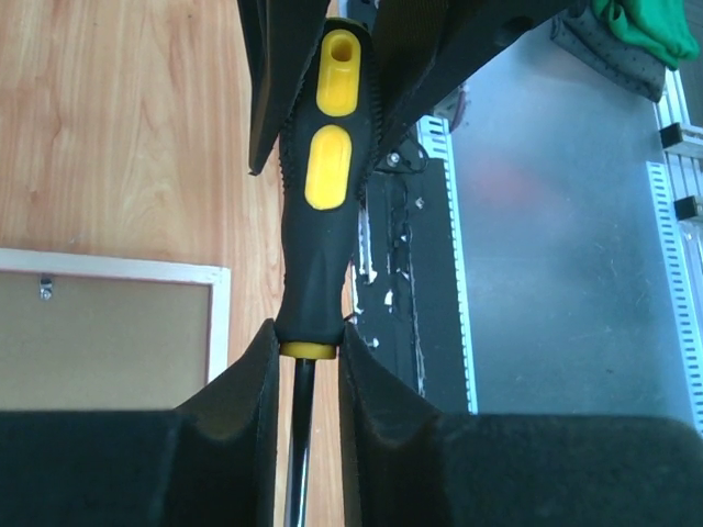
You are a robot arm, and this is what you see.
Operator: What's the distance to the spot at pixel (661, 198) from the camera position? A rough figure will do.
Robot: 0.69m
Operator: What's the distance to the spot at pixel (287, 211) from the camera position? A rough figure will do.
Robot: 0.14m
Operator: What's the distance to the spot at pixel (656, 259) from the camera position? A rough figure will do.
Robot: 0.65m
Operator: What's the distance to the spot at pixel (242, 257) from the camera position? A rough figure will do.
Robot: 0.39m
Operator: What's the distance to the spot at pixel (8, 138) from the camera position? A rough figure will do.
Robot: 0.33m
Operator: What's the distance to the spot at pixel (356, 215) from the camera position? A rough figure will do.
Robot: 0.14m
